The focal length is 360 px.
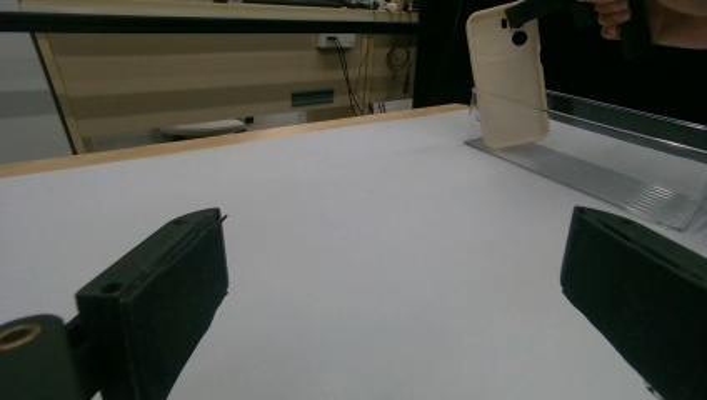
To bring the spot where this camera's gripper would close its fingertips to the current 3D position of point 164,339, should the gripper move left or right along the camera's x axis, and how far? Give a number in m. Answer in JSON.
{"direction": "left", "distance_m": 0.045}

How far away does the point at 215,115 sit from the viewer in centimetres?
143.8

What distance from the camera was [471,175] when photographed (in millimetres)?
400

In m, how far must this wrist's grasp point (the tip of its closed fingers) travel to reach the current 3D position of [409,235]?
0.18

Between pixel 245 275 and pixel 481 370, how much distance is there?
0.15 meters

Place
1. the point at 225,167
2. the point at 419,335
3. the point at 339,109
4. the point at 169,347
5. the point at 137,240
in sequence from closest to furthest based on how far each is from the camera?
the point at 169,347 < the point at 419,335 < the point at 137,240 < the point at 225,167 < the point at 339,109

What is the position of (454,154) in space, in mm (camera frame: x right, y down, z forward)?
(126, -58, 456)

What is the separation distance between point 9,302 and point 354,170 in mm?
289

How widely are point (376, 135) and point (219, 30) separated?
2.538 feet

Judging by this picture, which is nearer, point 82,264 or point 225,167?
point 82,264

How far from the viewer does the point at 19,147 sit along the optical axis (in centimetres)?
112.6

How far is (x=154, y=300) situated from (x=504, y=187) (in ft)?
1.22

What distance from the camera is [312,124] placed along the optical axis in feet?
1.90

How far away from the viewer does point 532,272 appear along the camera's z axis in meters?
0.26

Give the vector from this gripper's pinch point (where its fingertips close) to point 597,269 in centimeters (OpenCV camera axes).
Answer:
(4.6, 0.8, -3.2)

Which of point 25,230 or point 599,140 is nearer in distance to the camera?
point 25,230

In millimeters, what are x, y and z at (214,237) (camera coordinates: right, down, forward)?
(-34, 9, 87)

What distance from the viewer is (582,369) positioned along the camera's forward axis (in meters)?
0.19

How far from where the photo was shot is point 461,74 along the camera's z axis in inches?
55.45

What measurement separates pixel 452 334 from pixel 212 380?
129 mm

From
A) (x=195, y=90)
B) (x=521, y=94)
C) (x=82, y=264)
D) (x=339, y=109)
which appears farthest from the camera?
(x=339, y=109)

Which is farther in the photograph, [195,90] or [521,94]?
[195,90]

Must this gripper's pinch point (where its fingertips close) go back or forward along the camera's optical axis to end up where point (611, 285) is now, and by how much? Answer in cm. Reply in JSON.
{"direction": "back", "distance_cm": 3.5}

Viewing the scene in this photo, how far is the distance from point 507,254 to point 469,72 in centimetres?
125.1

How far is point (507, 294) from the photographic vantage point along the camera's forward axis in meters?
0.24

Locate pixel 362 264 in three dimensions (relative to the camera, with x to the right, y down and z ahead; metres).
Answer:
(0.006, 0.045, 0.256)

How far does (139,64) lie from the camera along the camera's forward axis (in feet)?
4.00
